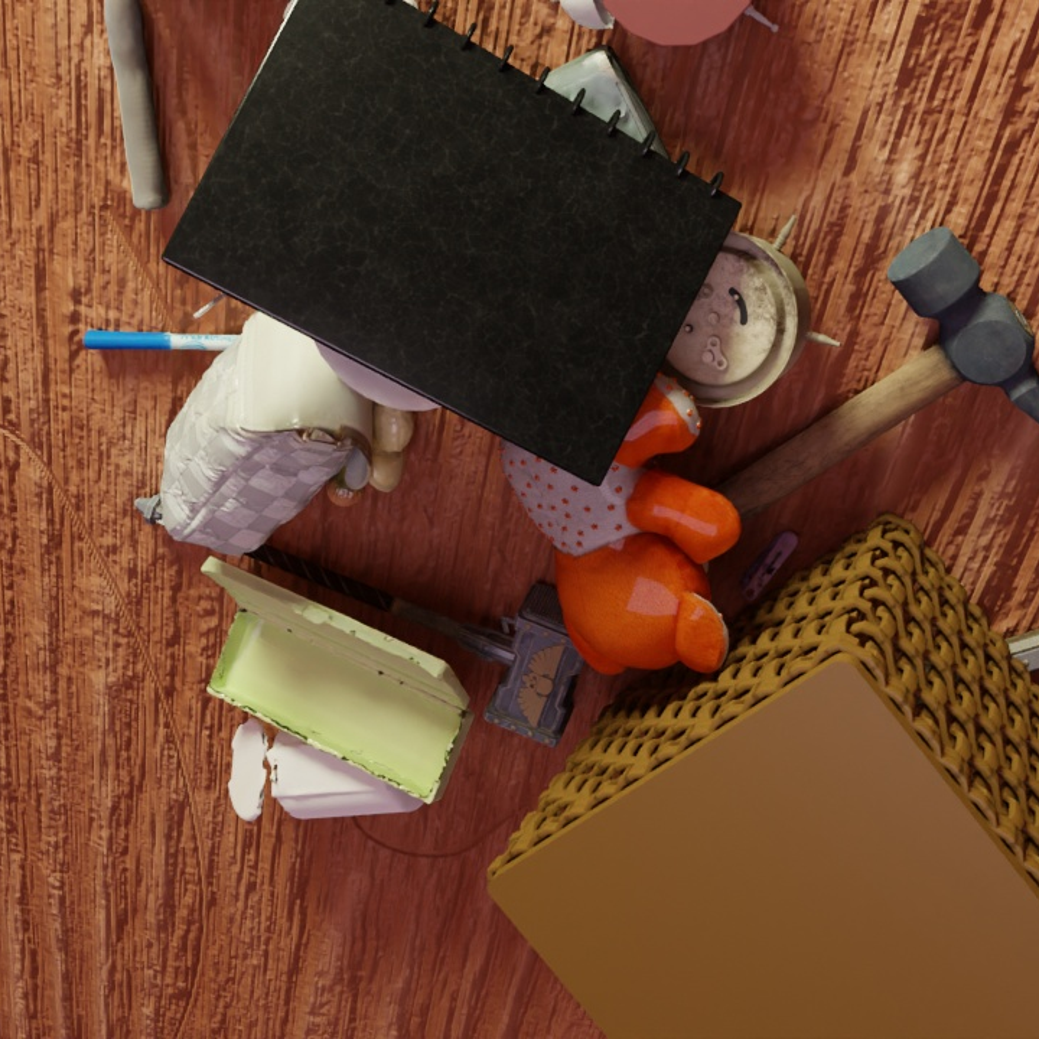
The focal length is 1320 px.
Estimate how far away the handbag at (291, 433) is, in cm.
78.5
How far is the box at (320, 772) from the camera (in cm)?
93.6
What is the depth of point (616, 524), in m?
0.701
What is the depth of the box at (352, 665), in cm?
86.9
